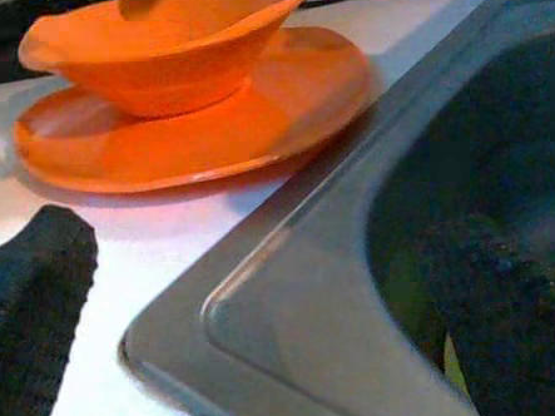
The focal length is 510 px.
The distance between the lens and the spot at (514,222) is 392 mm.
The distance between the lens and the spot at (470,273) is 87 mm.
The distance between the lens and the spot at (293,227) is 211 mm.
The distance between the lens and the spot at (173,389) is 154 mm.
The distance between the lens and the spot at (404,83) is 311 mm.
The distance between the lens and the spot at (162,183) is 221 mm.
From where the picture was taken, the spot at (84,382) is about 164 mm away.
